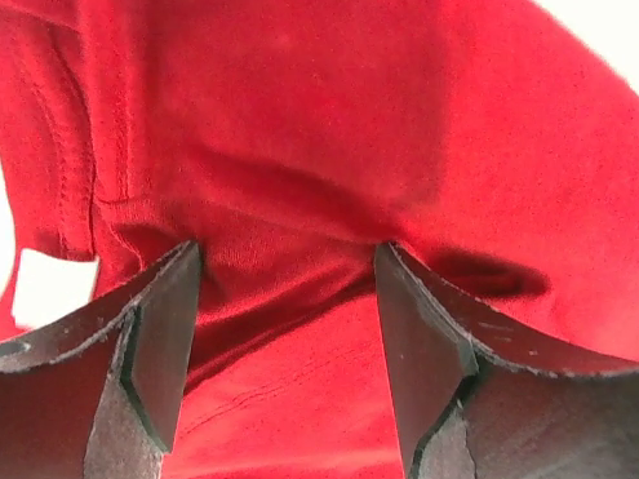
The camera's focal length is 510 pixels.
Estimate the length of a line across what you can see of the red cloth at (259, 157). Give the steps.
True size ≈ 14.5 cm
Edges: (62, 258), (543, 13)
Apparent size = √((543 − 62)² + (258 − 13)²) = 540 px
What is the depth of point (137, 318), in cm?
9.0
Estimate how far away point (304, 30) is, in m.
0.120
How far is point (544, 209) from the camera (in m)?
0.134
